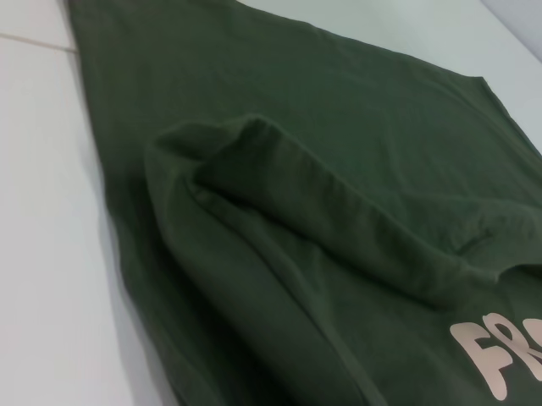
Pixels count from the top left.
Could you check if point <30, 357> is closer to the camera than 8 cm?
No.
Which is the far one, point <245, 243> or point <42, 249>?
Point <245, 243>.
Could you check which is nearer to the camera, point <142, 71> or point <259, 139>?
Point <259, 139>.
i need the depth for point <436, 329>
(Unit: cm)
About 29.2 cm.
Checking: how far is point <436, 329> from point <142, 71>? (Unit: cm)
About 23.1 cm.
